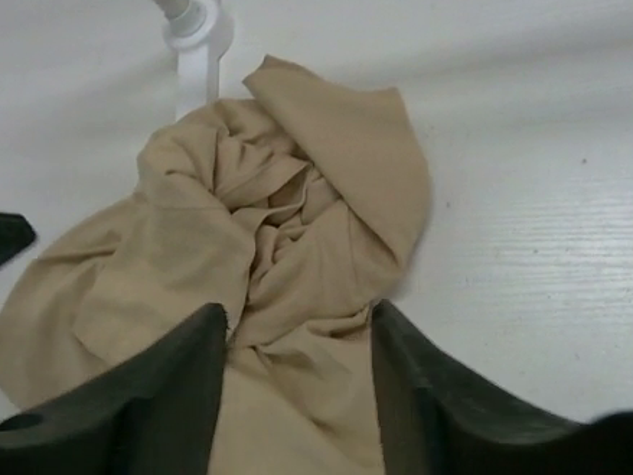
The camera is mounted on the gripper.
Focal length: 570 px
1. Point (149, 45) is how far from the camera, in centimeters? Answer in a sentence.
The distance from the camera to point (149, 45) is 54.7 cm.
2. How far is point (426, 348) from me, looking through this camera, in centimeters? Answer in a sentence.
The camera sees point (426, 348) at a depth of 10.8 cm.
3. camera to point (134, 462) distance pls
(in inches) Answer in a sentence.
The range from the camera to point (134, 462) is 2.8 in.
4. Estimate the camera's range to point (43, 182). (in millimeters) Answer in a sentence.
Relative to the camera, point (43, 182) sits at a depth of 548 mm.
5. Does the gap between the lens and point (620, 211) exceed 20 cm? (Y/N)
Y.
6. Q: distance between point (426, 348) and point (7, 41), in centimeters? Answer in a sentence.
From point (426, 348) to point (7, 41) it is 70.5 cm.
